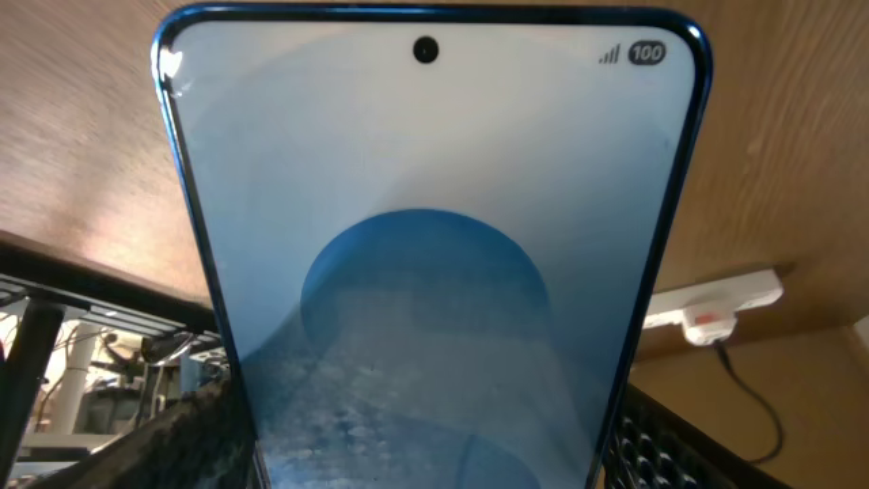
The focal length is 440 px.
(1) How far would my fingertips travel in a straight line to get to the phone at [432, 151]?
Solution: approximately 5.6 centimeters
